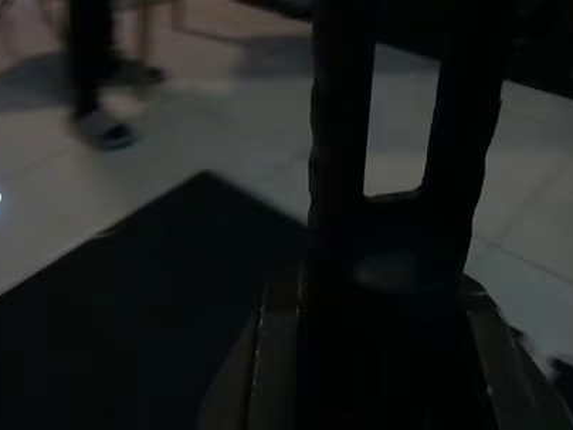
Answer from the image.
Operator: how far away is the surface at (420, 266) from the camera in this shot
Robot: ~7.4 cm
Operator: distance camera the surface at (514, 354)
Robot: ~7.7 cm
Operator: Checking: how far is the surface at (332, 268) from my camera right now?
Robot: ~7.5 cm
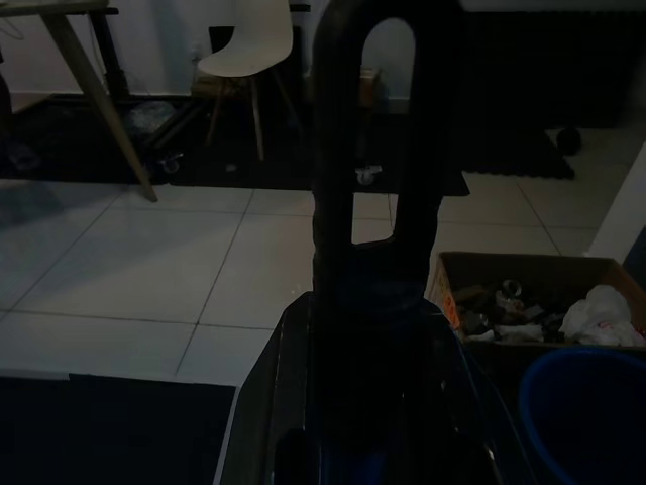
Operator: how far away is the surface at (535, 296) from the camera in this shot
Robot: ~105.2 cm
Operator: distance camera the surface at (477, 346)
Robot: ~82.7 cm
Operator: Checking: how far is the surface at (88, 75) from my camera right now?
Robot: ~129.1 cm
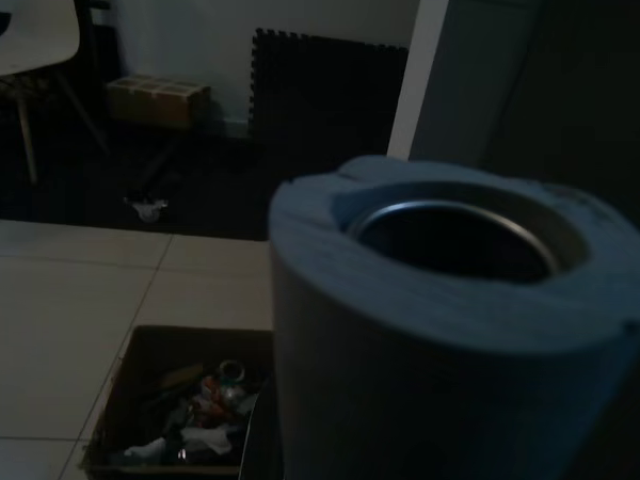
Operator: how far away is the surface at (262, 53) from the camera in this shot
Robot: ~191.1 cm
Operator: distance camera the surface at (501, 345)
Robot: ~6.6 cm
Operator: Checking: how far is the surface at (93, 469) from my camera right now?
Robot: ~60.9 cm
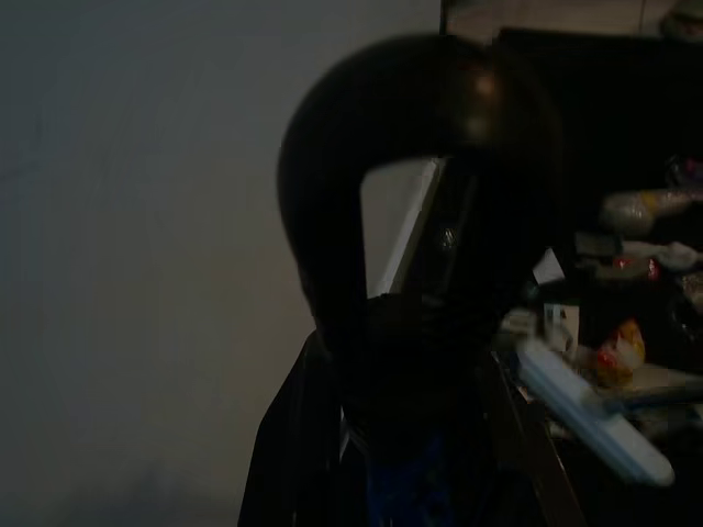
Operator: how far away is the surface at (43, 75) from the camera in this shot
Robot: ~18.6 cm
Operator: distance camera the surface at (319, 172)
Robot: ~5.6 cm
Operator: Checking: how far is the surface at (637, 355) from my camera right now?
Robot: ~63.6 cm
